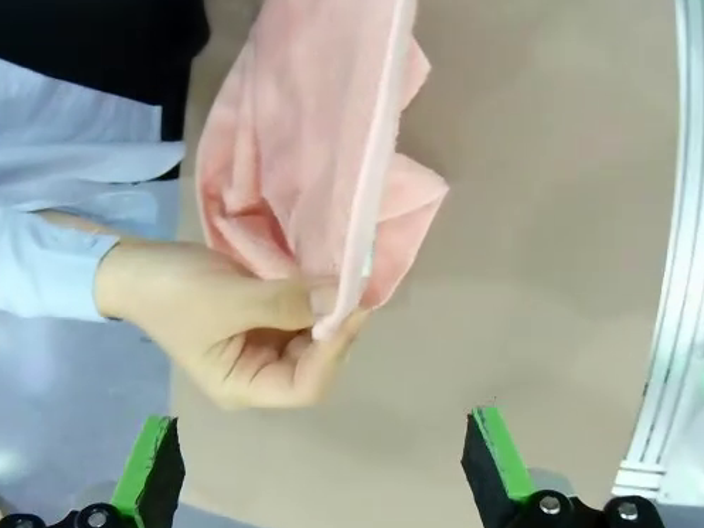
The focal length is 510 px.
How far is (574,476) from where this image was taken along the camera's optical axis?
0.54 metres

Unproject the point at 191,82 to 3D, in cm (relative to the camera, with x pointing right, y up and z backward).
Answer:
(-20.5, 23.7, -61.5)

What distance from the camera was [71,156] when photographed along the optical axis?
1.560 ft

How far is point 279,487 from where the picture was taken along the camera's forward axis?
63.4 cm

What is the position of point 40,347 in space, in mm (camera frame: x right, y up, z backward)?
(-1296, -343, -1846)

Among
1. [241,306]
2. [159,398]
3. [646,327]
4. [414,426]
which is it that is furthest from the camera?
[159,398]

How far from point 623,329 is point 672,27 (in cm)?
35.5

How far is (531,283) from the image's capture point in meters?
0.54

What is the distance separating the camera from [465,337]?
562 mm

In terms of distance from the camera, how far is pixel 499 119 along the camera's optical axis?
530mm

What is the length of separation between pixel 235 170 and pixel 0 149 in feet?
0.92

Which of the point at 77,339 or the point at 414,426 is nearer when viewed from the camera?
the point at 414,426

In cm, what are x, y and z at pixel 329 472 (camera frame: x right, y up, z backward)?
(-2.7, -26.4, -61.6)

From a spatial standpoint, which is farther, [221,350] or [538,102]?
[538,102]

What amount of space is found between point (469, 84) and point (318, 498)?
21.34 inches

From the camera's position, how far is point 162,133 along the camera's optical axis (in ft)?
2.00

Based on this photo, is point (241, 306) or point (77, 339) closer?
point (241, 306)

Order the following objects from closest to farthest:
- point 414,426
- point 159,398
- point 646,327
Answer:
point 646,327 < point 414,426 < point 159,398

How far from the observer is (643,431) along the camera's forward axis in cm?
65.6

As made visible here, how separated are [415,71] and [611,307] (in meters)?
0.33

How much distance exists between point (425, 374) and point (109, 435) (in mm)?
1698

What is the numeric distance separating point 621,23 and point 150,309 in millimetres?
558

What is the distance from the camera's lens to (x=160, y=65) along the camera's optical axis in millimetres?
565
